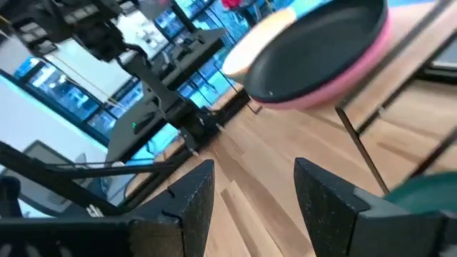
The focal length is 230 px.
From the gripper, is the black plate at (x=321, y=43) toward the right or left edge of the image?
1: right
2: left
1
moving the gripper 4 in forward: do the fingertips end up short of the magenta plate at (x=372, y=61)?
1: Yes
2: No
1
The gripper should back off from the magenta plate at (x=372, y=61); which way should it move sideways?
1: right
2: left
2
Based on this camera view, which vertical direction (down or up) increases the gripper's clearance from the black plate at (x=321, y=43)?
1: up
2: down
2
